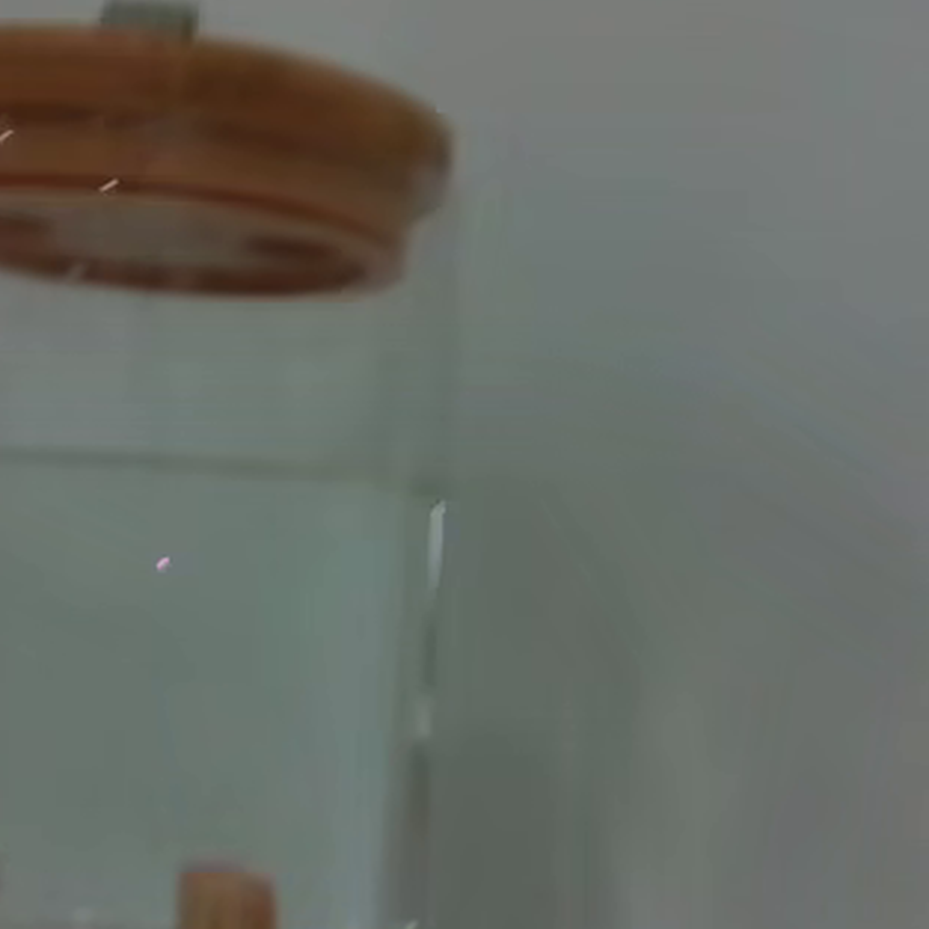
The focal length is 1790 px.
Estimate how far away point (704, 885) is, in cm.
51.4
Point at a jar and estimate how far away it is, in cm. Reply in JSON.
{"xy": [146, 494], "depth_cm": 40.1}
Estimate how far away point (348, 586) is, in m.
0.417
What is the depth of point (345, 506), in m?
0.416
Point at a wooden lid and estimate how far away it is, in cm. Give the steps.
Pixel: (126, 158)
Endpoints: (124, 283), (150, 35)
Size in pixels = √((150 - 124)² + (283 - 35)²) = 249 px
Real size ≈ 5.3 cm
Depth = focal length · real size / size in pixels = 1790 · 5.3 / 249 = 38.1 cm
